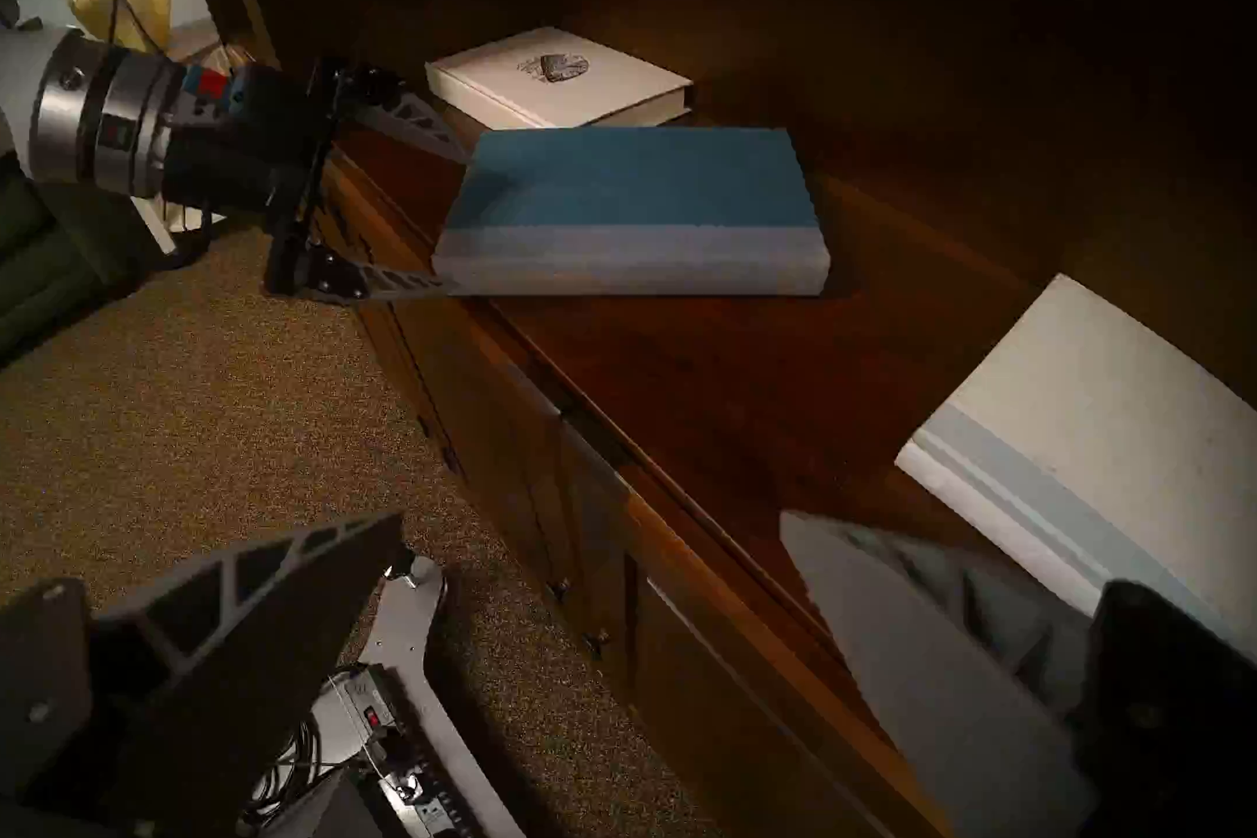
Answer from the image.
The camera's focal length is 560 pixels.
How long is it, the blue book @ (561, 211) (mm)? 238 mm
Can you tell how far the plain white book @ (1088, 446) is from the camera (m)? 0.240 m
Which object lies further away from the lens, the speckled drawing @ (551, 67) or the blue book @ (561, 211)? the speckled drawing
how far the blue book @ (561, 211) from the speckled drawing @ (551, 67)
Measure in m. 0.263 m
